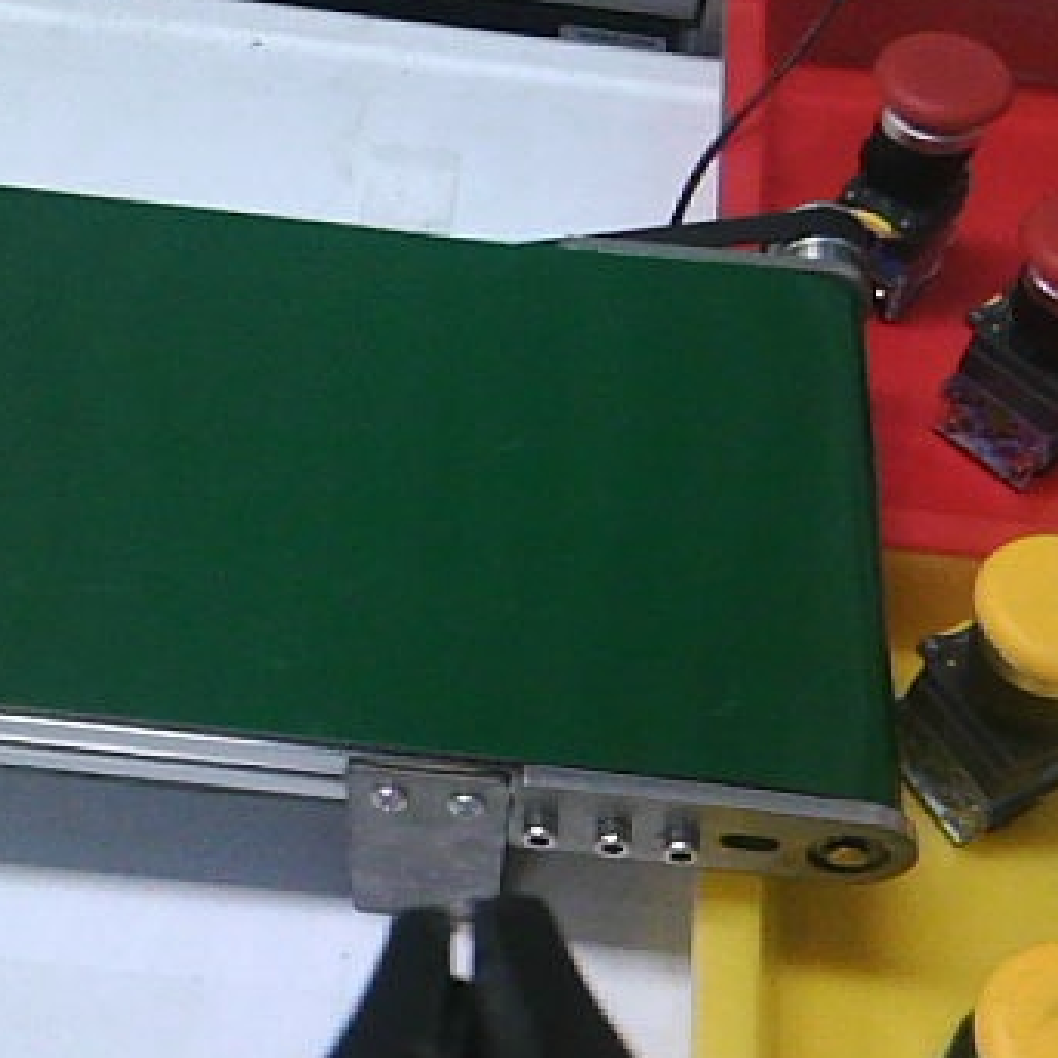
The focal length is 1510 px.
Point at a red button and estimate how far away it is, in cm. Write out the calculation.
Position in the image: (945, 81)
Edges: (881, 52), (999, 112)
Span in pixels = sqrt((999 - 881)^2 + (112 - 52)^2) = 132 px
Physical span ≈ 3.7 cm
Distance from the camera = focal length * physical span / span in pixels = 1510 * 3.7 / 132 = 42.3 cm
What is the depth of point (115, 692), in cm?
30.3
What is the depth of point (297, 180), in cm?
50.0
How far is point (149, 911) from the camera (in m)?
0.353
